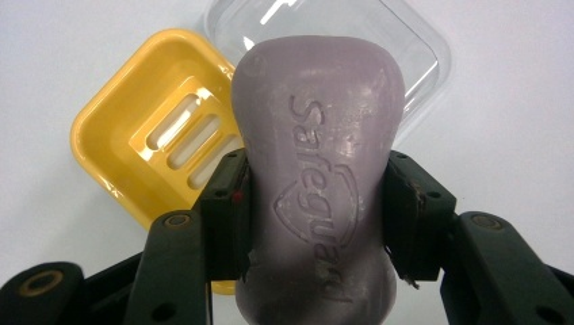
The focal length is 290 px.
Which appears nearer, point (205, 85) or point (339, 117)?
point (339, 117)

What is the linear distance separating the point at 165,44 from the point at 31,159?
12.3cm

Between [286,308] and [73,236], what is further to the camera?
[73,236]

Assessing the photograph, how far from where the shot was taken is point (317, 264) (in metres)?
0.07

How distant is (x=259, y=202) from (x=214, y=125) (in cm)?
11.2

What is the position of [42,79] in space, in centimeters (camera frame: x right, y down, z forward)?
(-15.6, -5.3, 18.6)

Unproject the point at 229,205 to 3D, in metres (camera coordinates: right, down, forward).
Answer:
(-0.013, 0.010, 0.068)

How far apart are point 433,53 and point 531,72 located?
0.201ft

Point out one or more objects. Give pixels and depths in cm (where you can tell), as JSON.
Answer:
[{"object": "yellow soap dish", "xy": [129, 129], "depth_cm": 17.3}, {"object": "clear lid", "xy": [420, 60]}]

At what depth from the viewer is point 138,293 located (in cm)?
4.9

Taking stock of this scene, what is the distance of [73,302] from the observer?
51 millimetres

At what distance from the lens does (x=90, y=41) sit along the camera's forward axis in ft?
0.61

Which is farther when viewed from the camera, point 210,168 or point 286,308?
point 210,168

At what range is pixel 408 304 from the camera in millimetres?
182

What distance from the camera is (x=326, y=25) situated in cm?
18.3

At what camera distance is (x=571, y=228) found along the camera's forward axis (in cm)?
18.0

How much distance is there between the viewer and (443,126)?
18.2 cm

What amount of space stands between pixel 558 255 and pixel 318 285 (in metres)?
0.20
